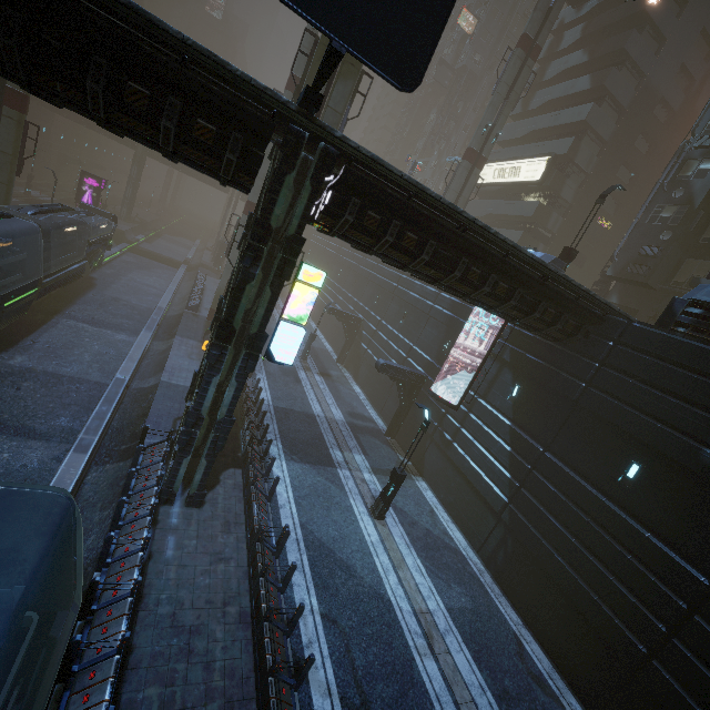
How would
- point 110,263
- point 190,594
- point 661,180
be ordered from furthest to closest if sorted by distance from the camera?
point 110,263
point 661,180
point 190,594

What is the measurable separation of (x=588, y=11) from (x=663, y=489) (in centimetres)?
4761

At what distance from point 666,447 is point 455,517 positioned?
9.83 m

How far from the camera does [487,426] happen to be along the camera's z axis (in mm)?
17969

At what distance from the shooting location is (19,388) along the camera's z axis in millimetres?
15258

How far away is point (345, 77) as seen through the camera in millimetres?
16719

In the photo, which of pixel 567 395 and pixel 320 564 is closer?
pixel 320 564

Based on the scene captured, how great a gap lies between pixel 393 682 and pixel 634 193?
155 ft

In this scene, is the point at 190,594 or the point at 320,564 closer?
the point at 190,594

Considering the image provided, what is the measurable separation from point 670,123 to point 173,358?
50.3 meters

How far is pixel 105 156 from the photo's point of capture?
79625 millimetres

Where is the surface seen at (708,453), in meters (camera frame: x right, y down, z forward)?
(10.50, 2.92, 10.55)

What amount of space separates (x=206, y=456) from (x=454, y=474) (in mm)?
12929

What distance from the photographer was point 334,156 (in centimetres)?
925

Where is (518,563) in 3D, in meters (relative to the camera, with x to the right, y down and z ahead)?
(6.78, 8.62, 14.70)

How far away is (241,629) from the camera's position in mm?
9336

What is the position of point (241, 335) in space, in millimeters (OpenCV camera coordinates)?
(-4147, -708, 12945)

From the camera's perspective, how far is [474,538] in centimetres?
1683

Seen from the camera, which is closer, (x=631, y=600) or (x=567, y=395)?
(x=631, y=600)

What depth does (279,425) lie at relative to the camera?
763 inches

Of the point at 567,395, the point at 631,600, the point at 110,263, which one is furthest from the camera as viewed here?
the point at 110,263

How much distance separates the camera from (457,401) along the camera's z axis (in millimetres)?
20109

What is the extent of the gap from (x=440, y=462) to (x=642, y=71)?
40.1m
